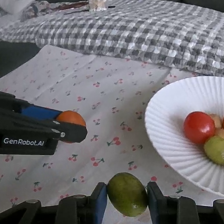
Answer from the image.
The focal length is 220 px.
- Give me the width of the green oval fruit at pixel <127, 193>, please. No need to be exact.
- Approximately 1 in
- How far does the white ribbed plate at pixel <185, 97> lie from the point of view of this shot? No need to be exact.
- Approximately 12 in
